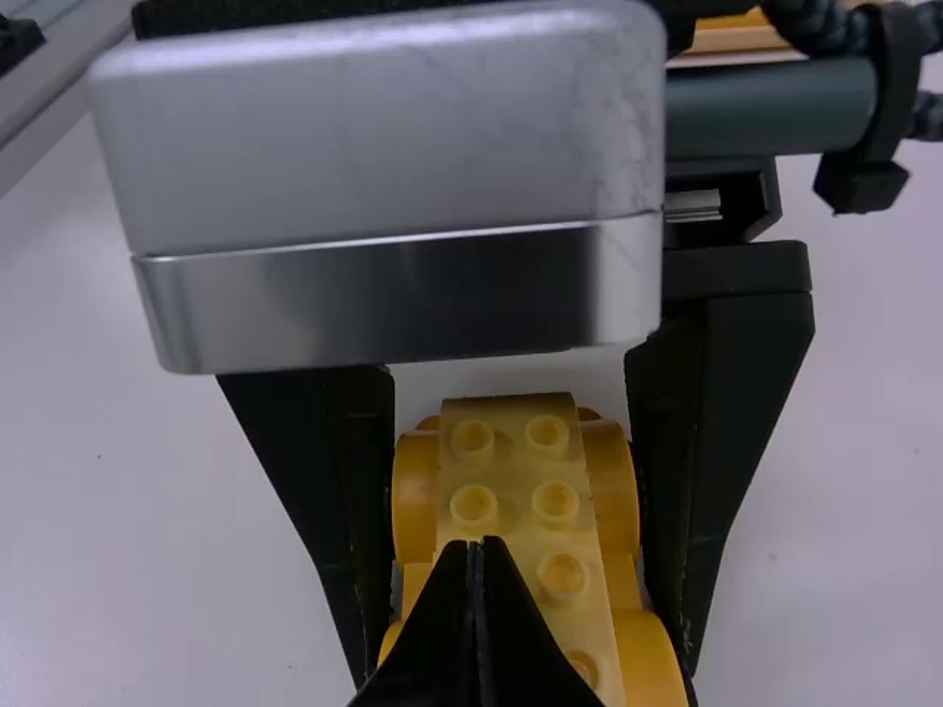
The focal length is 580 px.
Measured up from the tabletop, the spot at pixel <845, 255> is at 0.000 meters.
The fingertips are 0.052 meters off the tabletop.
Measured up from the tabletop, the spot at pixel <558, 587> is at 0.040 meters.
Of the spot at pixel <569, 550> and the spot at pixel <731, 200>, the spot at pixel <569, 550> is lower.
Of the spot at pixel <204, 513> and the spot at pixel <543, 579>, the spot at pixel <204, 513> is lower.
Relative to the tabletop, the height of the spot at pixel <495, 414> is 0.040 meters.
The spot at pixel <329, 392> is 0.064 meters above the tabletop.
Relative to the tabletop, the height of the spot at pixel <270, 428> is 0.061 meters.
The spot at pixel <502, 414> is 0.040 meters above the tabletop.
